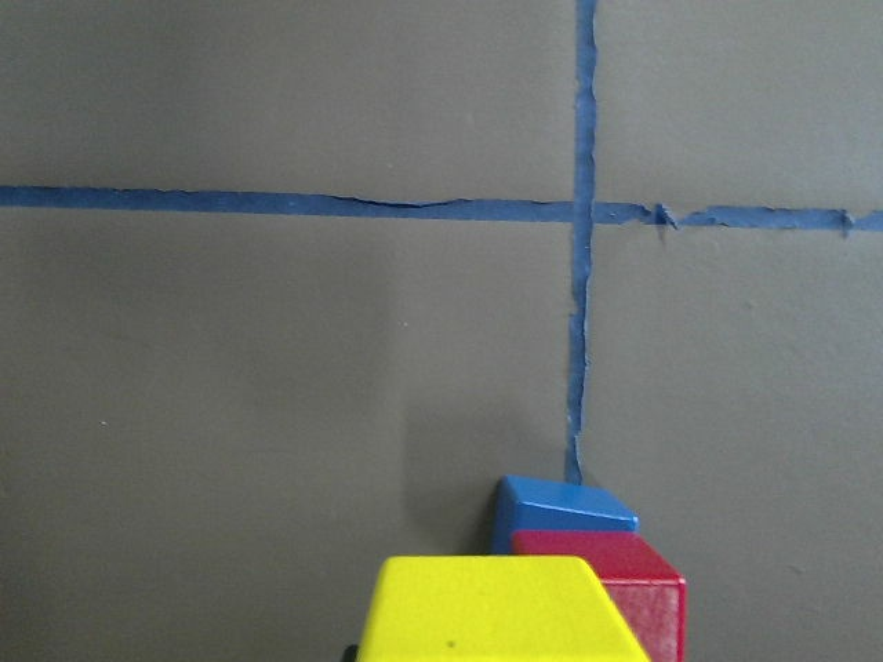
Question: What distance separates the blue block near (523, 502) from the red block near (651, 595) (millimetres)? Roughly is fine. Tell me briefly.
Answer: About 62 mm, straight-line.

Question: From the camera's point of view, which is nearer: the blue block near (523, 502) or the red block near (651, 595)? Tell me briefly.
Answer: Should be the red block.

